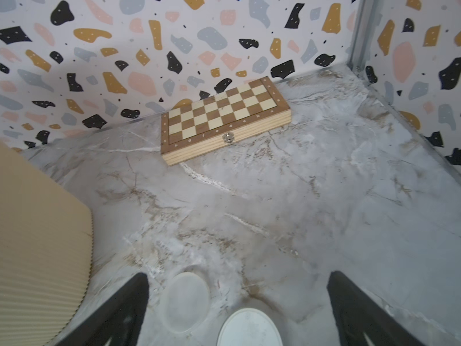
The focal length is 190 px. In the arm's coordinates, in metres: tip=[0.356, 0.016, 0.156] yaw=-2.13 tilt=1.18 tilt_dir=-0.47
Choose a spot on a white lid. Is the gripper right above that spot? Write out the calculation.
White lid: at (249, 328)
Going straight down, the gripper lands at: (266, 315)
Error right in the picture ≈ -0.017 m
Error up in the picture ≈ -0.008 m
Picture right, in the arm's axes = (cos(yaw), sin(yaw)) = (cos(-2.13), sin(-2.13)) = (-0.531, -0.848)
Picture up, in the arm's axes = (-sin(yaw), cos(yaw)) = (0.848, -0.531)
Move = error right · picture right + error up · picture up = -0.017 · (-0.531, -0.848) + (-0.008) · (0.848, -0.531) = (0.002, 0.019) m
New position = tip + move = (0.356, 0.016) + (0.002, 0.019) = (0.358, 0.035) m
Length of the move = √(0.002² + 0.019²) = 0.019 m
Lined up (within 0.02 m)? 0.019 < 0.02, so yes
